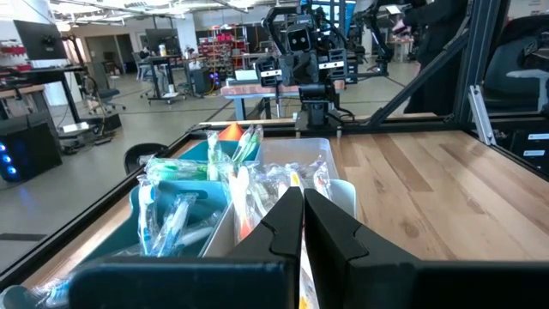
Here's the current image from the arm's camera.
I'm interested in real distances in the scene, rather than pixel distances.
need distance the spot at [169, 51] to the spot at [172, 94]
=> 0.6 m
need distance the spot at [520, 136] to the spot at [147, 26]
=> 4.5 m
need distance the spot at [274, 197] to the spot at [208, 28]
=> 4.2 m
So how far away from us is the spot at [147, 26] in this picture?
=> The depth is 4.0 m.
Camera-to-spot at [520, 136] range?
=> Roughly 0.7 m.
